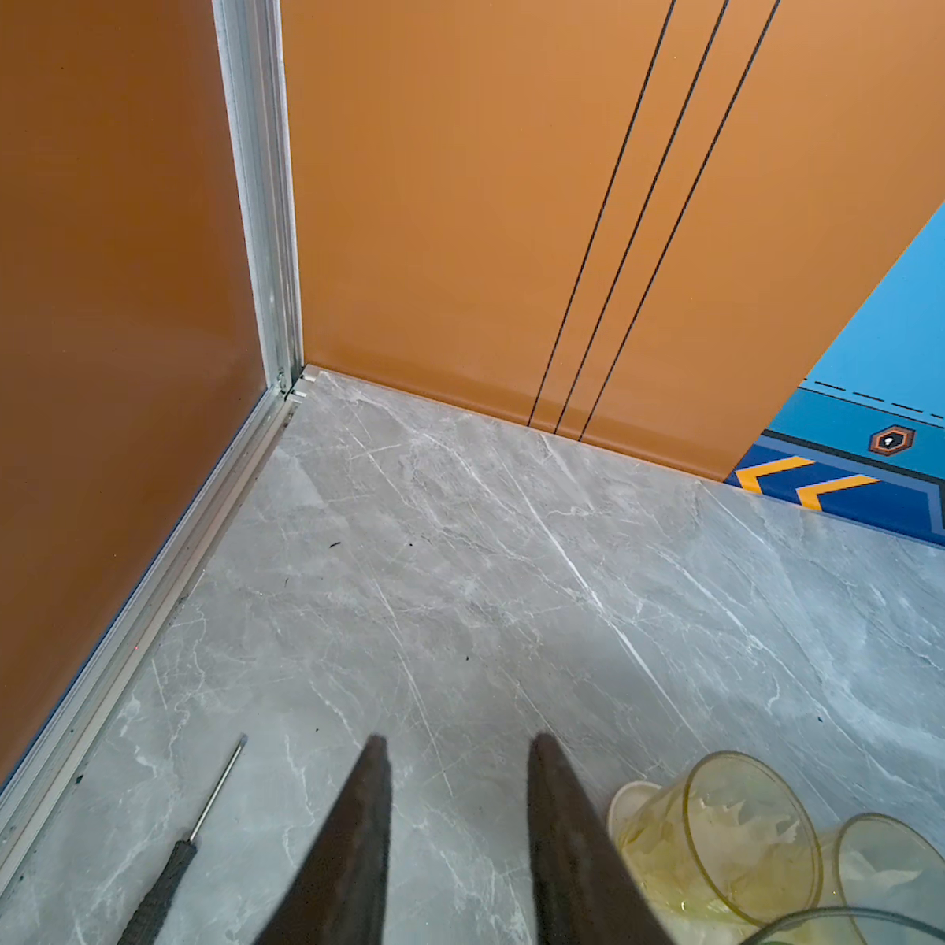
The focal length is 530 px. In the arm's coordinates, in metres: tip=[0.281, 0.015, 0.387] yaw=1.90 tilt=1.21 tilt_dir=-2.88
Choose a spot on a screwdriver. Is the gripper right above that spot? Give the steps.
Screwdriver: pixel (182, 851)
Going straight down, the gripper lands at: (361, 929)
Offset right in the image: about -0.128 m
Offset up in the image: about 0.039 m
Image right, in the arm's axes = (cos(yaw), sin(yaw)) = (cos(1.90), sin(1.90)) = (-0.323, 0.946)
Image up, in the arm's axes = (-sin(yaw), cos(yaw)) = (-0.946, -0.323)
Move = offset right * image right + offset up * image up = -0.128 * (-0.323, 0.946) + 0.039 * (-0.946, -0.323) = (0.004, -0.134) m
Target = tip + move = (0.281, 0.015) + (0.004, -0.134) = (0.285, -0.119) m
Distance to move = sqrt(0.004^2 + (-0.134)^2) = 0.134 m
Lined up (within 0.02 m)? 0.134 >= 0.02, so no
